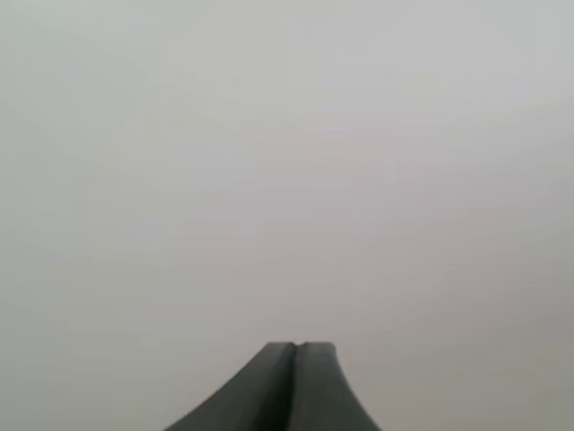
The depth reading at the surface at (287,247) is 18.2 inches.
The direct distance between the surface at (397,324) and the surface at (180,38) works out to 11.6 inches.
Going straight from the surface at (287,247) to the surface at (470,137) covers 6.9 inches.
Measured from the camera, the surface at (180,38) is 18.7 inches away.
